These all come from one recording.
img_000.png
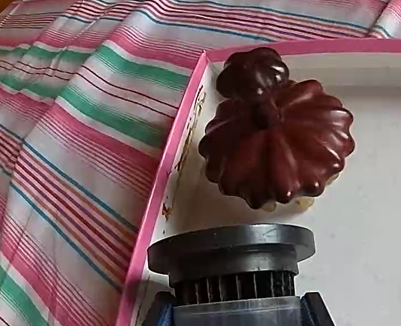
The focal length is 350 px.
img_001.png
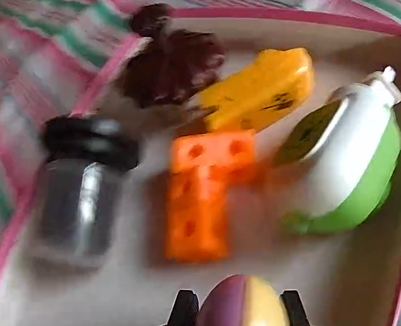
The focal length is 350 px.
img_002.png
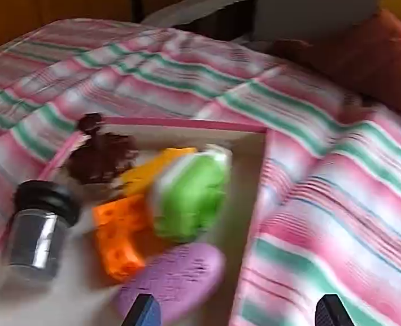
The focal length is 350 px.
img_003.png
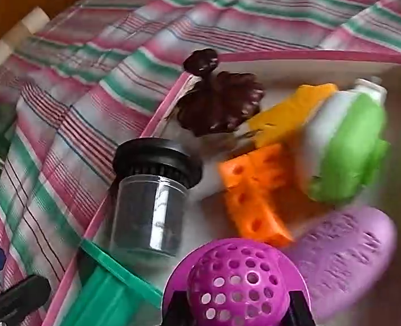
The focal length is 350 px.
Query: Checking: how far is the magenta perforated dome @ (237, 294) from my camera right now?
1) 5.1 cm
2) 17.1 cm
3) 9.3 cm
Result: 3) 9.3 cm
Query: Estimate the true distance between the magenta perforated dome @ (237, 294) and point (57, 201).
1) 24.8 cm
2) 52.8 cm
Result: 1) 24.8 cm
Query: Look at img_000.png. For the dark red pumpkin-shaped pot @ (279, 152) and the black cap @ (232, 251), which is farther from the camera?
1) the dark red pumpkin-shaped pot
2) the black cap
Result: 1) the dark red pumpkin-shaped pot
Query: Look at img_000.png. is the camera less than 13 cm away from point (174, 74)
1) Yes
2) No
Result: 2) No
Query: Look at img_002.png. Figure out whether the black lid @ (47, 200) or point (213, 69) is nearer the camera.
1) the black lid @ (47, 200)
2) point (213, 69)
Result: 1) the black lid @ (47, 200)
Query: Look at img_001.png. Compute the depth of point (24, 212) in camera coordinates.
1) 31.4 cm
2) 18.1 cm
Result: 2) 18.1 cm
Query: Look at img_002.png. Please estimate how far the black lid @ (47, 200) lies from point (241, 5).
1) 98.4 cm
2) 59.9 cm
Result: 1) 98.4 cm
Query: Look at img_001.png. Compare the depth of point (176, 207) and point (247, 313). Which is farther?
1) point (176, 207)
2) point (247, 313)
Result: 1) point (176, 207)
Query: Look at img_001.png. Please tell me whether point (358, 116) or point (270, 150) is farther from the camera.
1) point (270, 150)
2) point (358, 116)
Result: 1) point (270, 150)
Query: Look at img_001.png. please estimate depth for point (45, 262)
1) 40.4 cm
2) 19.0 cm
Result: 2) 19.0 cm
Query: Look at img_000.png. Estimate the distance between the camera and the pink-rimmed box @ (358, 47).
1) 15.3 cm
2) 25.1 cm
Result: 1) 15.3 cm
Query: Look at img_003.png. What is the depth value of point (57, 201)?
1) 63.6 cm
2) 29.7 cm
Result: 2) 29.7 cm
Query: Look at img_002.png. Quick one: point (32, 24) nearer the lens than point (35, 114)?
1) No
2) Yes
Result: 1) No
